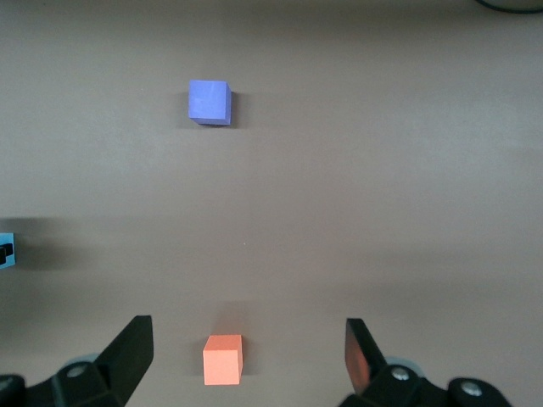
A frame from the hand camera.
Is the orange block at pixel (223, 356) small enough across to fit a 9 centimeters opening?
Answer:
yep
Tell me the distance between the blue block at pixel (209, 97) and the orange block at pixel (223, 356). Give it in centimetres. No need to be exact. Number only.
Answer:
44
